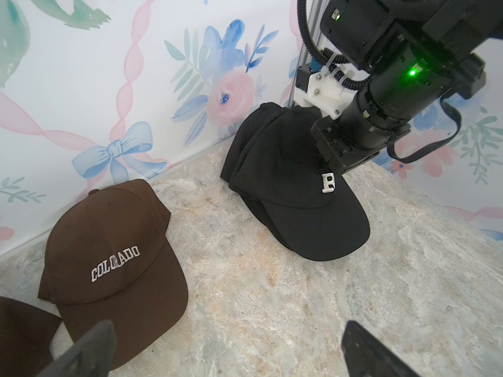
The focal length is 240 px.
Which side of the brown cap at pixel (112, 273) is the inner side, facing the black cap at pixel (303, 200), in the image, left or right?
Right
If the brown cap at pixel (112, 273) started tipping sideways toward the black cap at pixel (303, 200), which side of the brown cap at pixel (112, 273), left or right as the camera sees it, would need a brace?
Right
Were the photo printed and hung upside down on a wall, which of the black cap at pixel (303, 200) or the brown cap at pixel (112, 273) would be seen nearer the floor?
The black cap
